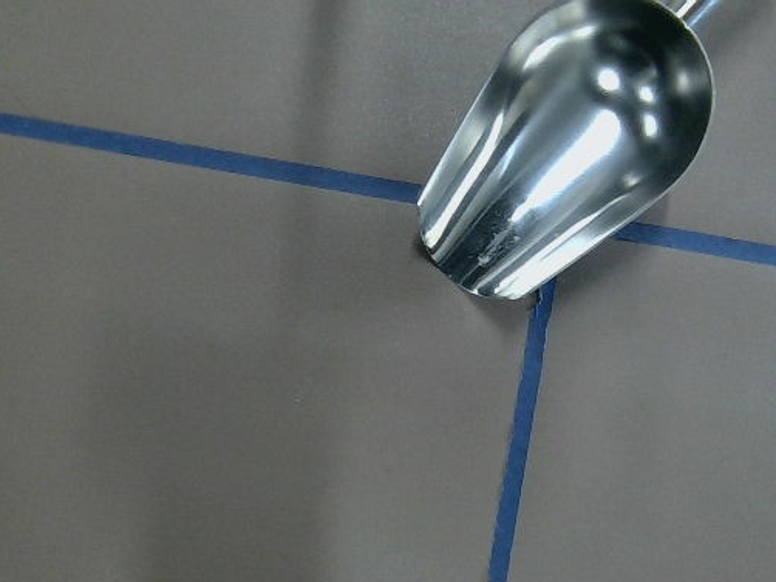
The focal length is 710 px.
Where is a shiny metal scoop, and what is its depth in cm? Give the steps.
Position in the image: (586, 124)
Endpoints: (487, 84), (661, 193)
Apparent span = √((661 − 487)² + (193 − 84)²) = 205 px
True span ≈ 9.5 cm
Depth = focal length × true span ÷ apparent span = 710 × 9.5 ÷ 205 = 32.9 cm
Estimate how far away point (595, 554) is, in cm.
36.4
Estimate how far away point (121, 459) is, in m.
0.357
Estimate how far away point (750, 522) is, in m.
0.366
